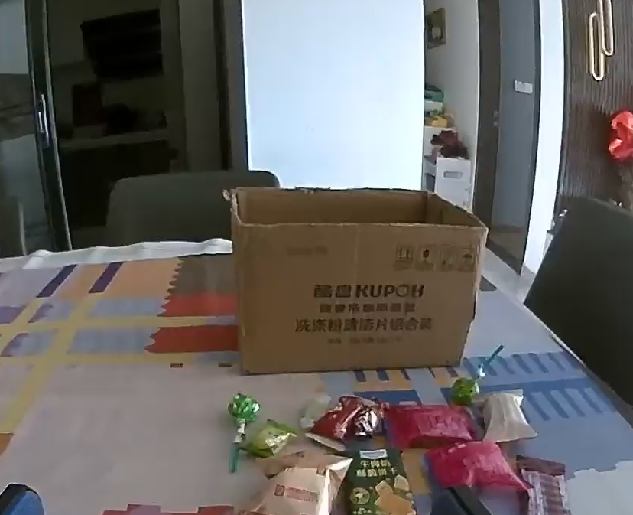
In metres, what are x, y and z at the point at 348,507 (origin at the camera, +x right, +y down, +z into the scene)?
(0.026, 0.161, 0.277)

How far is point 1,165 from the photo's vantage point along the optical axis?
1547 mm

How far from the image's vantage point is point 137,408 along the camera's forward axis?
0.373 m

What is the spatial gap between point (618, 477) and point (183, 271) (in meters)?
0.628

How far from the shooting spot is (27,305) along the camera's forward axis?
22.69 inches

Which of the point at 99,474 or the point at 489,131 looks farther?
the point at 489,131

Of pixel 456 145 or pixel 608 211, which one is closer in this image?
pixel 608 211

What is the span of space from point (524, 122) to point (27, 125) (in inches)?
132.32

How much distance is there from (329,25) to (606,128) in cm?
187.0

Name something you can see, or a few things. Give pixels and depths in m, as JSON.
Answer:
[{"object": "tan packet", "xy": [293, 508], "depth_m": 0.250}, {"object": "patterned tablecloth", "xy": [167, 416], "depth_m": 0.366}, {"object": "open cardboard box", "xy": [358, 286], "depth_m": 0.412}, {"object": "dark green packet", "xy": [384, 508], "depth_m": 0.273}]

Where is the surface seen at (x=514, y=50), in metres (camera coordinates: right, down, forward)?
(1.543, -1.624, 3.137)

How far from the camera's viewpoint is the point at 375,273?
1.346ft

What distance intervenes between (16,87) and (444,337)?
1.759m

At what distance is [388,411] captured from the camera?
376mm

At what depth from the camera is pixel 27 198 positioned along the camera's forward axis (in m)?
1.605

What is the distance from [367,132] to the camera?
61.36 inches

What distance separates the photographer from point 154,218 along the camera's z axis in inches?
36.58

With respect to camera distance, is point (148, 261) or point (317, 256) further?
point (148, 261)
